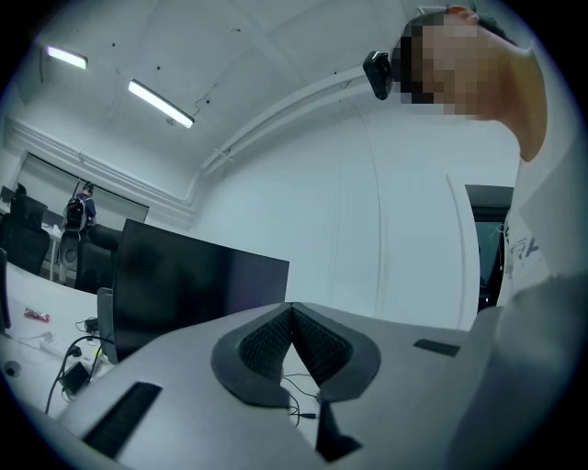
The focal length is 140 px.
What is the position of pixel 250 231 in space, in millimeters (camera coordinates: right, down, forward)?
(-484, -39, 1542)

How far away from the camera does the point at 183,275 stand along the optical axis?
0.939ft

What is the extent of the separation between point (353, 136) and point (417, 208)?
91.1cm

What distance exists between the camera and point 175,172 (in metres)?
2.186

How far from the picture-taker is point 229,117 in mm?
1780

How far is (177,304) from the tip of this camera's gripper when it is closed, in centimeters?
35.1

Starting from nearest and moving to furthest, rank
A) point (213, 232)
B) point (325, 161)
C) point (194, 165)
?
point (325, 161)
point (213, 232)
point (194, 165)

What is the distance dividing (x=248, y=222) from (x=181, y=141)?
8.403ft

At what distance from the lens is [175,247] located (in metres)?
0.275

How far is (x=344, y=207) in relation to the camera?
0.982 metres

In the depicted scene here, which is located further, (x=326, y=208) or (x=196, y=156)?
(x=196, y=156)

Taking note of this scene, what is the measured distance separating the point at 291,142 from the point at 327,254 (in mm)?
1523

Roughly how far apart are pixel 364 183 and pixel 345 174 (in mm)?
181

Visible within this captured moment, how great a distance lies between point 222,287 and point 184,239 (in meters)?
0.178

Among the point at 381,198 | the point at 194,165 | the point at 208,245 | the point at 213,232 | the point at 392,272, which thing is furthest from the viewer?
the point at 194,165

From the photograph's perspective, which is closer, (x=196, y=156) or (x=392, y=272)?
(x=392, y=272)

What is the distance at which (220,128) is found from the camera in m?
1.966

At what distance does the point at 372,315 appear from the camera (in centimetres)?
68.9

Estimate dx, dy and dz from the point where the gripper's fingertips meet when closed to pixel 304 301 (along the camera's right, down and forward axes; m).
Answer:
(0.078, 0.438, 0.855)

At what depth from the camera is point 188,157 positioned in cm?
234.1

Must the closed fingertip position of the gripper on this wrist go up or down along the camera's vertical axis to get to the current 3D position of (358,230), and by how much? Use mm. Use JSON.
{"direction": "up", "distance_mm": 82}

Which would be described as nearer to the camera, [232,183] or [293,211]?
[293,211]

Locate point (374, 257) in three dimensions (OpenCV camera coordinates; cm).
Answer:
(50.3, 13.8, 78.0)

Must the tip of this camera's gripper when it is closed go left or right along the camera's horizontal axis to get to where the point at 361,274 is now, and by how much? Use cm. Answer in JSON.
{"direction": "right", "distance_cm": 41.9}

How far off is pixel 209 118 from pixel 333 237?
2788 mm

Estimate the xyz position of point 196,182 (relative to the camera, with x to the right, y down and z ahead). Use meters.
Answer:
(-1.966, -1.081, 2.391)

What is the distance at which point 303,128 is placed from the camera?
1581 mm
